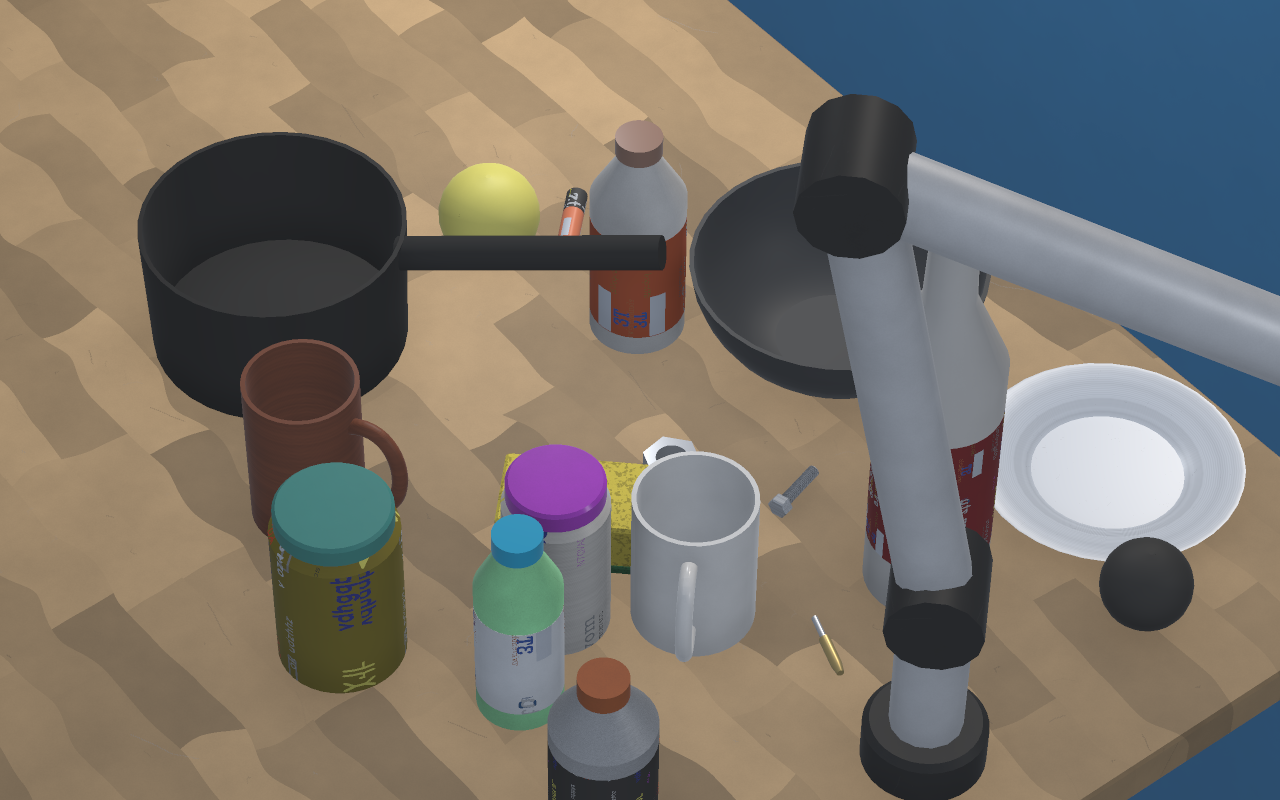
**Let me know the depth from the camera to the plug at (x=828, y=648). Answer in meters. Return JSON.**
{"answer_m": 2.34}

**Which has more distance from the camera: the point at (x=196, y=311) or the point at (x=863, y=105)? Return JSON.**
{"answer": "point at (x=196, y=311)"}

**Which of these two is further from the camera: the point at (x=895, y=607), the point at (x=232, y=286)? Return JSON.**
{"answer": "point at (x=232, y=286)"}

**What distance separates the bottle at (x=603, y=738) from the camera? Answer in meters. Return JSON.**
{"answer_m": 2.17}

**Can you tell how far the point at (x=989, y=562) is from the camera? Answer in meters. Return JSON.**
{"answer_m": 2.19}

